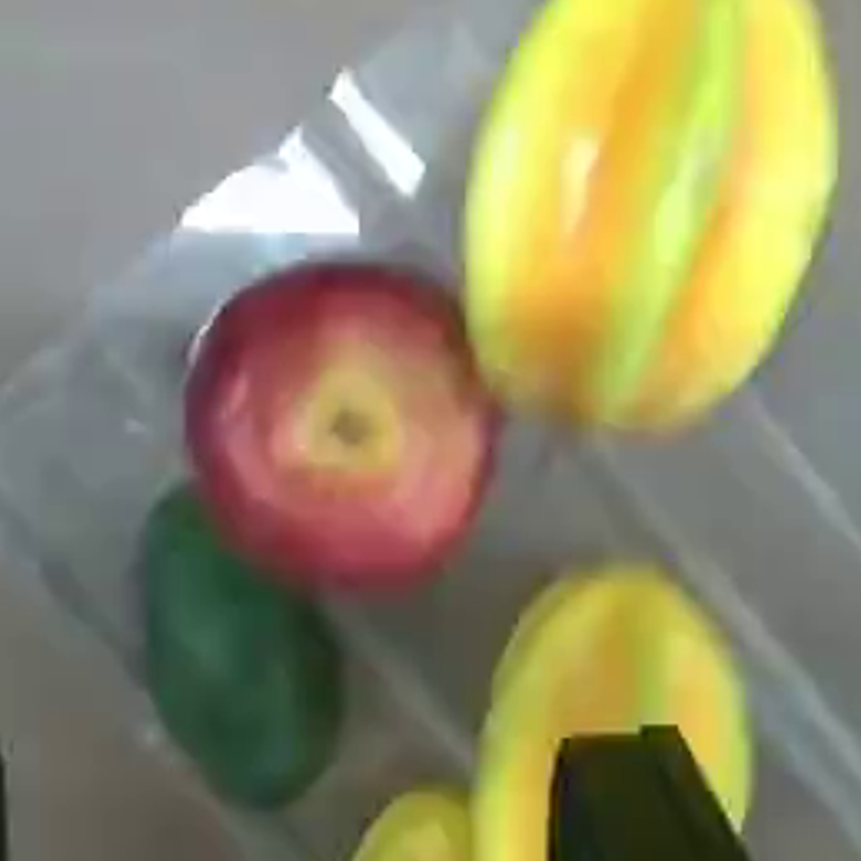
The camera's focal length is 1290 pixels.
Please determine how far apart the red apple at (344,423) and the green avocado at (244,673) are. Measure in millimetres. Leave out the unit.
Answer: 115
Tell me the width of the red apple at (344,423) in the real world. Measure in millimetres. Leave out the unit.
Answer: 70
